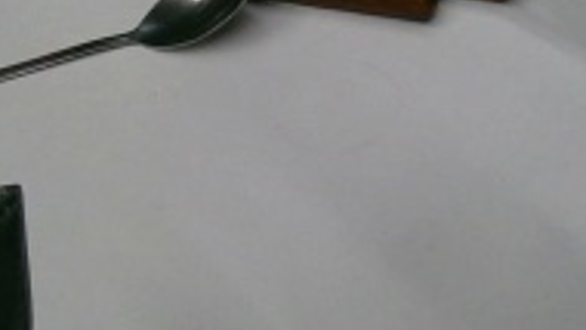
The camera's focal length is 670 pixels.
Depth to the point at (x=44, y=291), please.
6.8 inches.
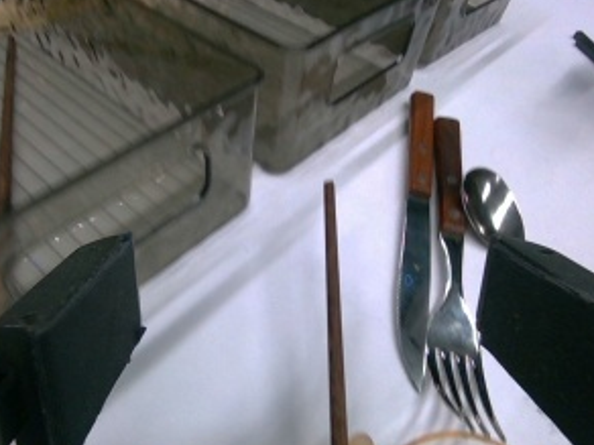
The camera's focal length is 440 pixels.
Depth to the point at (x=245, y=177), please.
8.4 inches.
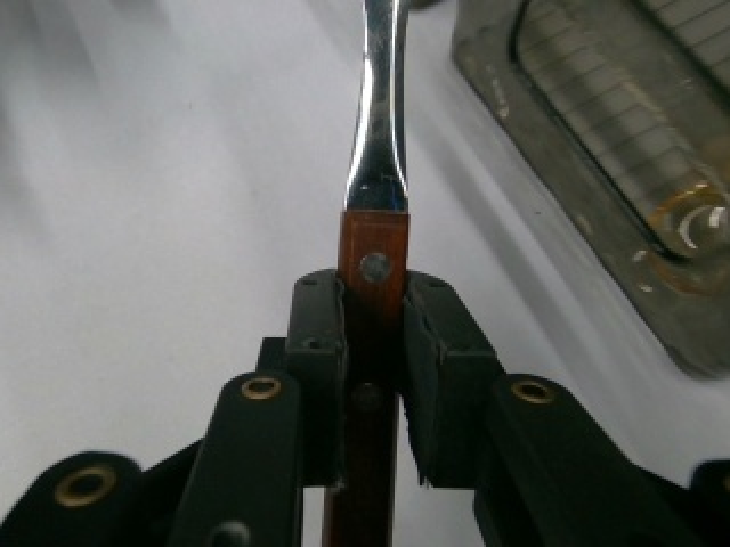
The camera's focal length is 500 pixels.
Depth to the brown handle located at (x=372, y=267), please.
3.4 inches.
